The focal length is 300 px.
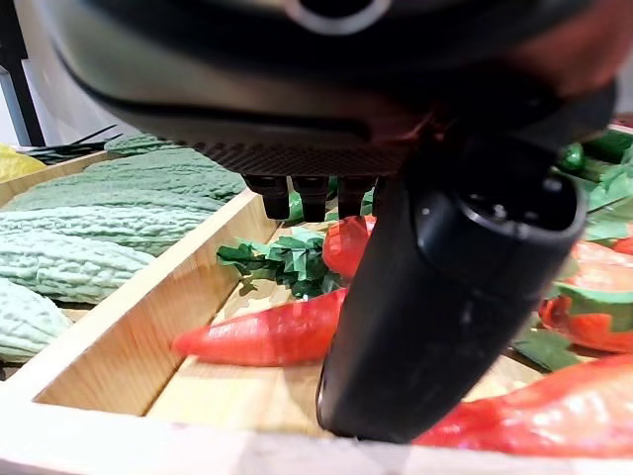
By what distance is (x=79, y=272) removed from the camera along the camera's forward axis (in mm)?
192

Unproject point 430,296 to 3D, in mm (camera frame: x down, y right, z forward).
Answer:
(8, 17, 51)

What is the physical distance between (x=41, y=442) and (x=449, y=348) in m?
0.101

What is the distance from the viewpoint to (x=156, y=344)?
135mm

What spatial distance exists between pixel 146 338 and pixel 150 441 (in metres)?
0.065

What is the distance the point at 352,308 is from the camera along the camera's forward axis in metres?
0.071

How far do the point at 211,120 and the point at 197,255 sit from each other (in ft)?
0.412

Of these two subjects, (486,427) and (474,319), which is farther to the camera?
(486,427)

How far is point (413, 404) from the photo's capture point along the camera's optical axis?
2.53 inches

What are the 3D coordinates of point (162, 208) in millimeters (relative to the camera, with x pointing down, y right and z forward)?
(-36, -148, 264)

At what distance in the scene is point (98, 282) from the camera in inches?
7.37

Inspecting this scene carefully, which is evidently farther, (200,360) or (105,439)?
(200,360)

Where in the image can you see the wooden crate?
[128, 346]

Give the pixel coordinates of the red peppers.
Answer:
[267,335]

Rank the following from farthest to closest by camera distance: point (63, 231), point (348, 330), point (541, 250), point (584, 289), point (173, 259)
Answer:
point (63, 231) > point (173, 259) > point (584, 289) > point (348, 330) > point (541, 250)

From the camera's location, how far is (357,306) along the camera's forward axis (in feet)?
0.220

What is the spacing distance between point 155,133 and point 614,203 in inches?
9.96

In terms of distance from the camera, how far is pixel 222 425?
0.386ft

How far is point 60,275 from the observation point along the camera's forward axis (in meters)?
0.190
